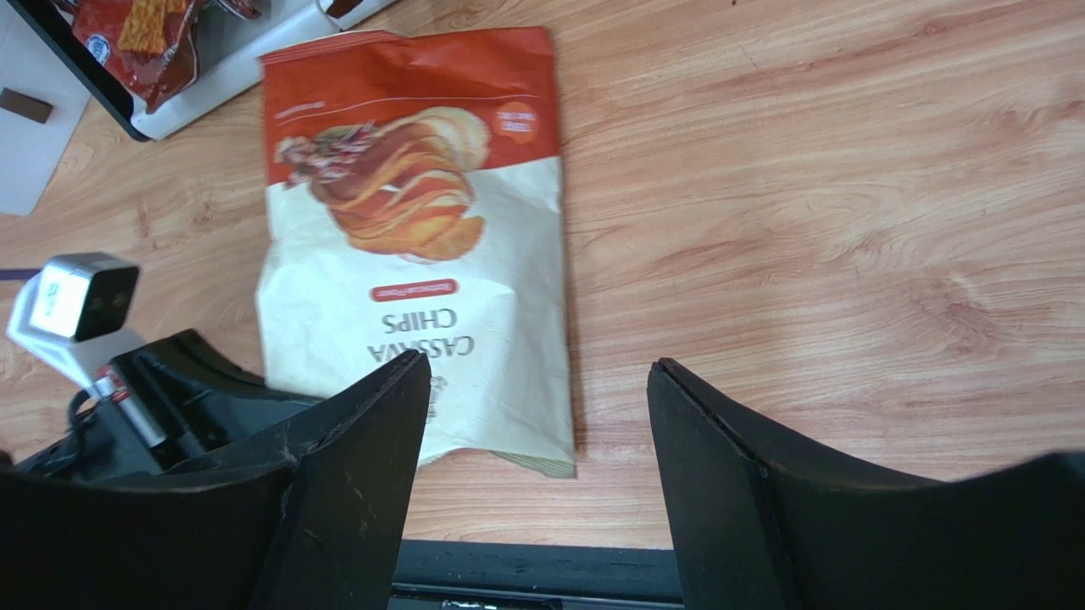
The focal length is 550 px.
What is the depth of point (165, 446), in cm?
29.0
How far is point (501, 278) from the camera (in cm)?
31.1
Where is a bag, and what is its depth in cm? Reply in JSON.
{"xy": [416, 265], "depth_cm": 31.5}
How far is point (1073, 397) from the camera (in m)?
0.24
